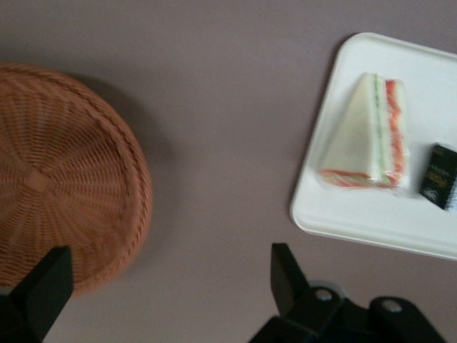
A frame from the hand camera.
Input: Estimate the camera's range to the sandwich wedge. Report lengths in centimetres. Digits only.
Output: 36.6
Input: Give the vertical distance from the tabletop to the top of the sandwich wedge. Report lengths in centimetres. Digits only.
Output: 10.5
